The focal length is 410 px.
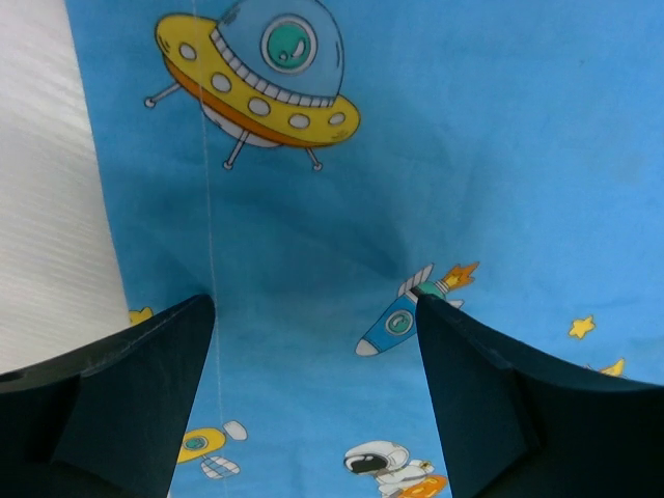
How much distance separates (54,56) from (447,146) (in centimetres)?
11.1

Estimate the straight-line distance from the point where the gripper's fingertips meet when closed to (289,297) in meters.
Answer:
0.009

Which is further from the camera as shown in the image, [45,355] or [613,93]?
[45,355]

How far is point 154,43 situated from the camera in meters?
0.101

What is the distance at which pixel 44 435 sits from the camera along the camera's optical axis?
63 mm

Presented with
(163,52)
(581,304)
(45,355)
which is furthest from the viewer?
(581,304)

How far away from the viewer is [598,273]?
0.171 m

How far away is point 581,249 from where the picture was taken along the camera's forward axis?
0.533ft

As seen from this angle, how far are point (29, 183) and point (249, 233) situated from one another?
0.064m

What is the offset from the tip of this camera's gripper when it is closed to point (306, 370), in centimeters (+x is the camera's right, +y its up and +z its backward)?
(-0.4, -3.3, -2.6)

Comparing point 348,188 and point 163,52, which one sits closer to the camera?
point 163,52

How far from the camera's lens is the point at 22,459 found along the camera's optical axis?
0.061 metres

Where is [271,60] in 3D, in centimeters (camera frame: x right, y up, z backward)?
(-1.5, 5.2, -10.8)

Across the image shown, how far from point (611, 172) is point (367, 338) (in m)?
0.110

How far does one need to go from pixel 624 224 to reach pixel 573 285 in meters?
0.031

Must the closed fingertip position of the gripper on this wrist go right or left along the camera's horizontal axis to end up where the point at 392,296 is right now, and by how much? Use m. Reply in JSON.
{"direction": "right", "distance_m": 0.031}

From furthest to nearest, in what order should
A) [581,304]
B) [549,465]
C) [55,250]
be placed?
[581,304], [55,250], [549,465]

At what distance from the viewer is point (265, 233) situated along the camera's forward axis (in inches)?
5.34

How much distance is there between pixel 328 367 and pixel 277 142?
101 millimetres

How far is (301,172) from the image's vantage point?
12.6 cm

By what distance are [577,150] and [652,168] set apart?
3.5 cm

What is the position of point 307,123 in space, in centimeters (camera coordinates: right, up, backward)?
(-0.6, 3.8, -11.8)

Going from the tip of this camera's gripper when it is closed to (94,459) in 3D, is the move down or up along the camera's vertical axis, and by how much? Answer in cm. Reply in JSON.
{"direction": "down", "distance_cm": 2.2}

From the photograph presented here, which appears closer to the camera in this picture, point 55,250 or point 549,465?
point 549,465

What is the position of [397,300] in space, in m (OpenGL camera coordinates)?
(0.028, -0.018, -0.161)

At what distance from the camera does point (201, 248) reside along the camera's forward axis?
0.443ft

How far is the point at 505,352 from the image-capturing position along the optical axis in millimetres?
89
